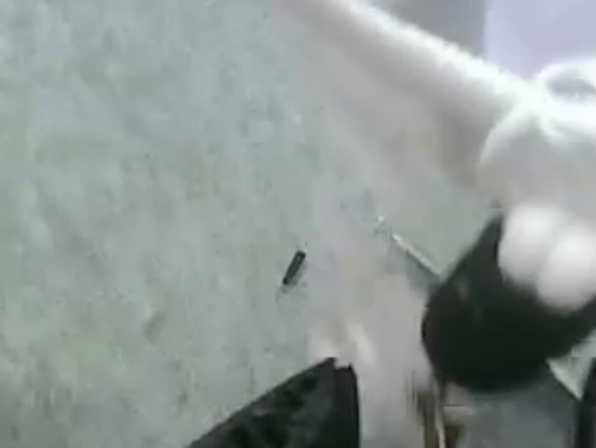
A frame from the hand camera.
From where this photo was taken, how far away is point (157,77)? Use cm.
31.1
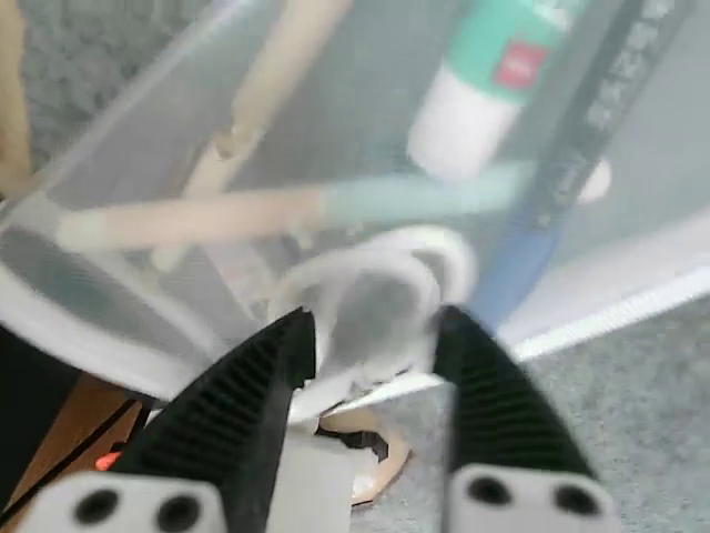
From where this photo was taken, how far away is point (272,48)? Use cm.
11.3
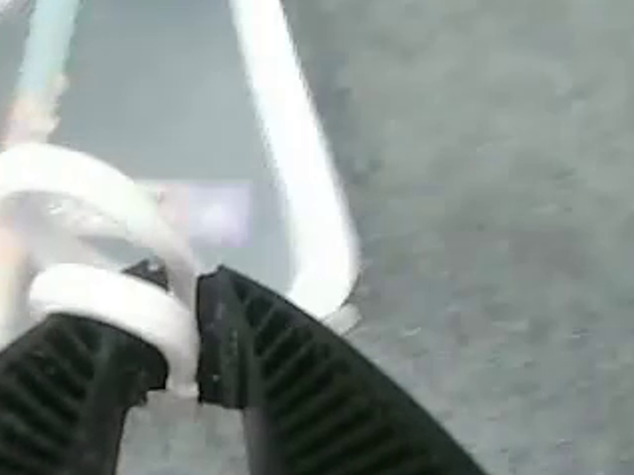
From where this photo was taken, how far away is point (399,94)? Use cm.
26.9
